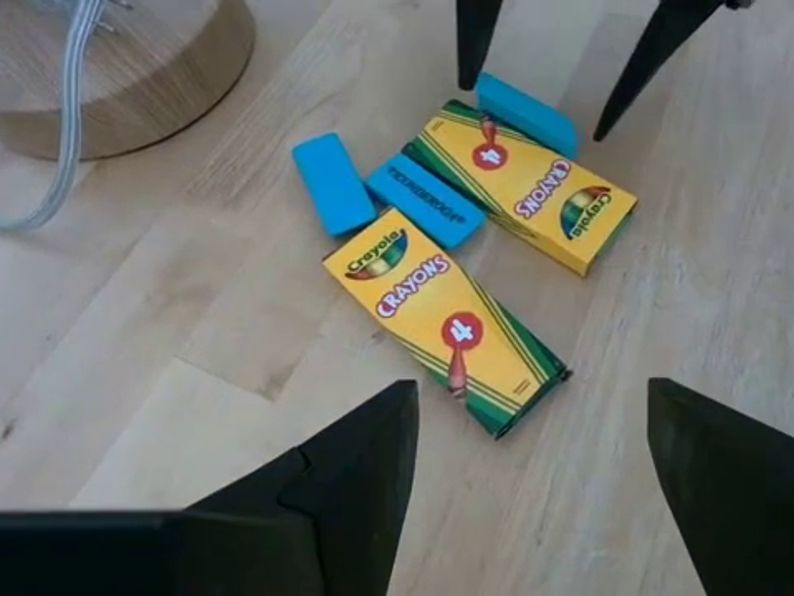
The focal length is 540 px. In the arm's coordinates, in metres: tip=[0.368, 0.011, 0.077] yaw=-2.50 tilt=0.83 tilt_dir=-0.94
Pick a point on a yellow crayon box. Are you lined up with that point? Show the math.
Yellow crayon box: pixel (483, 356)
Spot straight below the gripper: (507, 473)
Error right in the image ≈ -0.008 m
Error up in the image ≈ 0.036 m
Image right, in the arm's axes = (cos(yaw), sin(yaw)) = (cos(-2.50), sin(-2.50)) = (-0.801, -0.598)
Image up, in the arm's axes = (-sin(yaw), cos(yaw)) = (0.598, -0.801)
Move = error right × image right + error up × image up = -0.008 × (-0.801, -0.598) + 0.036 × (0.598, -0.801) = (0.028, -0.024) m
New position = tip + move = (0.368, 0.011) + (0.028, -0.024) = (0.396, -0.013) m
Length of the move = √(0.028² + (-0.024)²) = 0.037 m
Lined up (within 0.02 m)? 0.037 ≥ 0.02, so no
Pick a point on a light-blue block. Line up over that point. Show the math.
Light-blue block: pixel (339, 197)
Spot straight below the gripper: (507, 473)
Error right in the image ≈ -0.069 m
Error up in the image ≈ 0.109 m
Image right, in the arm's axes = (cos(yaw), sin(yaw)) = (cos(-2.50), sin(-2.50)) = (-0.801, -0.598)
Image up, in the arm's axes = (-sin(yaw), cos(yaw)) = (0.598, -0.801)
Move = error right × image right + error up × image up = -0.069 × (-0.801, -0.598) + 0.109 × (0.598, -0.801) = (0.120, -0.046) m
New position = tip + move = (0.368, 0.011) + (0.120, -0.046) = (0.488, -0.035) m
Length of the move = √(0.120² + (-0.046)²) = 0.129 m
Already lined up (within 0.02 m)? 0.129 ≥ 0.02, so no
